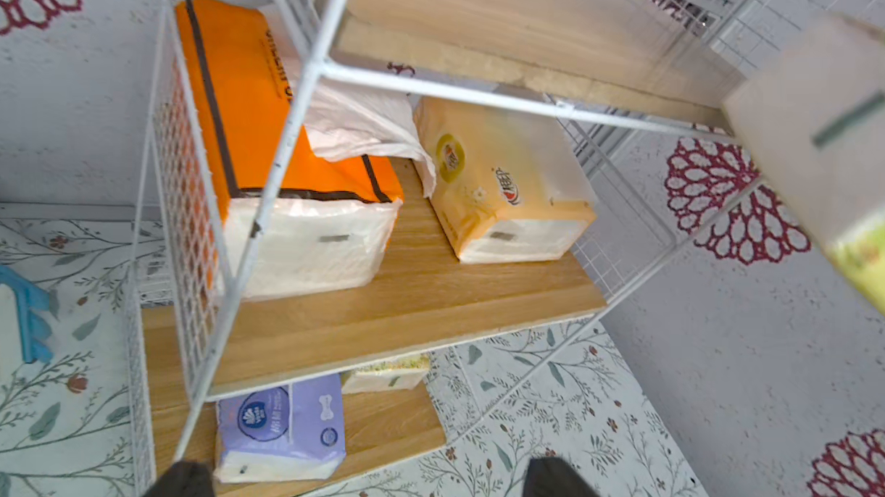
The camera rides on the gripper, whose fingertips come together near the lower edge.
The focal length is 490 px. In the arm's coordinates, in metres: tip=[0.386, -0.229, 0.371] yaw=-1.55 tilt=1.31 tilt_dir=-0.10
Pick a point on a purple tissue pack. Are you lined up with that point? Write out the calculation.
Purple tissue pack: pixel (281, 432)
Where the gripper would land if it went straight down: below the picture
Offset right in the picture ≈ 0.044 m
Offset up in the picture ≈ 0.132 m
Picture right, in the arm's axes = (cos(yaw), sin(yaw)) = (cos(-1.55), sin(-1.55)) = (0.021, -1.000)
Picture up, in the arm's axes = (-sin(yaw), cos(yaw)) = (1.000, 0.021)
Move = offset right * picture right + offset up * picture up = 0.044 * (0.021, -1.000) + 0.132 * (1.000, 0.021) = (0.133, -0.041) m
New position = tip + move = (0.386, -0.229) + (0.133, -0.041) = (0.519, -0.270) m
Length of the move = sqrt(0.133^2 + (-0.041)^2) = 0.139 m
Lined up (within 0.02 m)? 0.139 >= 0.02, so no
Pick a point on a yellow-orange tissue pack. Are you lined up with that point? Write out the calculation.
Yellow-orange tissue pack: pixel (513, 193)
Where the gripper would land if it went straight down: below the picture
Offset right in the picture ≈ 0.120 m
Offset up in the picture ≈ 0.199 m
Picture right, in the arm's axes = (cos(yaw), sin(yaw)) = (cos(-1.55), sin(-1.55)) = (0.021, -1.000)
Picture up, in the arm's axes = (-sin(yaw), cos(yaw)) = (1.000, 0.021)
Move = offset right * picture right + offset up * picture up = 0.120 * (0.021, -1.000) + 0.199 * (1.000, 0.021) = (0.202, -0.116) m
New position = tip + move = (0.386, -0.229) + (0.202, -0.116) = (0.588, -0.345) m
Length of the move = sqrt(0.202^2 + (-0.116)^2) = 0.233 m
Lined up (within 0.02 m)? 0.233 >= 0.02, so no
